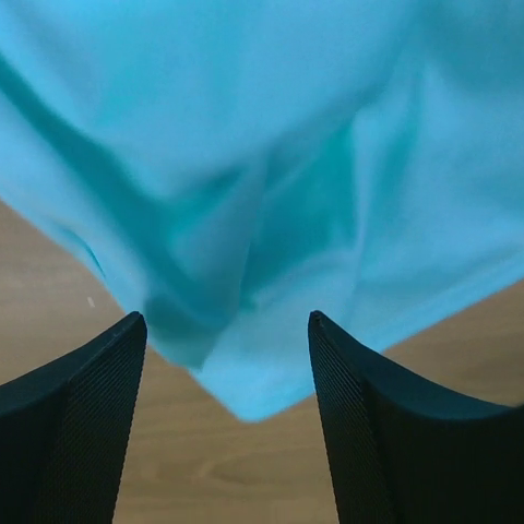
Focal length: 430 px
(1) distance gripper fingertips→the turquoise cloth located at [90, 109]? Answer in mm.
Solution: 86 millimeters
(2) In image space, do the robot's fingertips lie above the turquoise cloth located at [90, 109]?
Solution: no
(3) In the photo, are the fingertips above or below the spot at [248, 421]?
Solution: above
